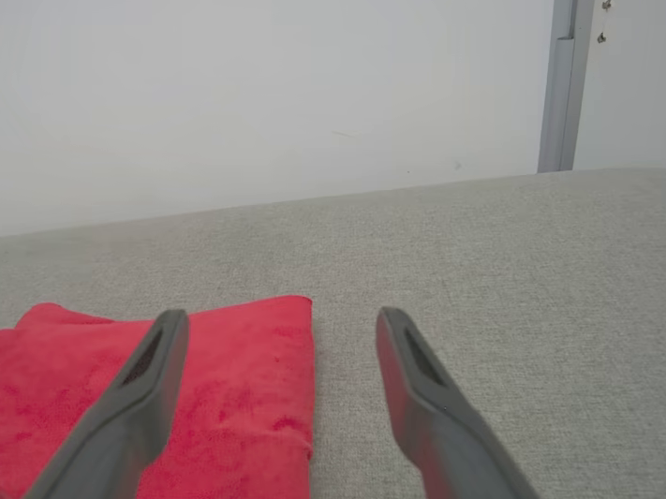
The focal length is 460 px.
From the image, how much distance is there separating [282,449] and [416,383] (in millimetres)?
124

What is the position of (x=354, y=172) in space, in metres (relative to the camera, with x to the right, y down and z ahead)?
(0.028, -0.108, 0.665)

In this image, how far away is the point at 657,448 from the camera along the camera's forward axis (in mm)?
212

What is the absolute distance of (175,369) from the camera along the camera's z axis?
0.295ft

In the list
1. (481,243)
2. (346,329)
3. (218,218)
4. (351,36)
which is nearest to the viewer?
(346,329)

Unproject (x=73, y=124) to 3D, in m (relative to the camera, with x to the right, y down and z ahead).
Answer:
(-0.371, -0.180, 0.617)

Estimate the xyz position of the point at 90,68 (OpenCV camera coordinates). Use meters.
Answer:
(-0.324, -0.243, 0.578)

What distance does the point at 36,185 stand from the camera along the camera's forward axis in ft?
2.186

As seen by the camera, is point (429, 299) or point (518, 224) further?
point (518, 224)

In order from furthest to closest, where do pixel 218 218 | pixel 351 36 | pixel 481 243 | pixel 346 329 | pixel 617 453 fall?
pixel 351 36
pixel 218 218
pixel 481 243
pixel 346 329
pixel 617 453

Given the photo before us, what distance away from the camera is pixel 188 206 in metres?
0.687

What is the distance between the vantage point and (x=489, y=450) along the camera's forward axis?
7.2cm

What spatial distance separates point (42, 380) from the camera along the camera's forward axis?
211 millimetres

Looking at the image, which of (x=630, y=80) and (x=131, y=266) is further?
(x=630, y=80)

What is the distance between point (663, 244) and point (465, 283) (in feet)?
0.465

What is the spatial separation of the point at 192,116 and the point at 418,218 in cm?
37.4

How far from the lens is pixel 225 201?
0.684 metres

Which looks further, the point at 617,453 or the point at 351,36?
the point at 351,36

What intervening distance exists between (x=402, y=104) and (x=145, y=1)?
34.8cm

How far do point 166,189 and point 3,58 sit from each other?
27.9cm

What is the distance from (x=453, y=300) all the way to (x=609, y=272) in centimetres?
10.2

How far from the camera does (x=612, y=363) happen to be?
253 mm

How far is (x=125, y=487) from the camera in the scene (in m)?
0.067
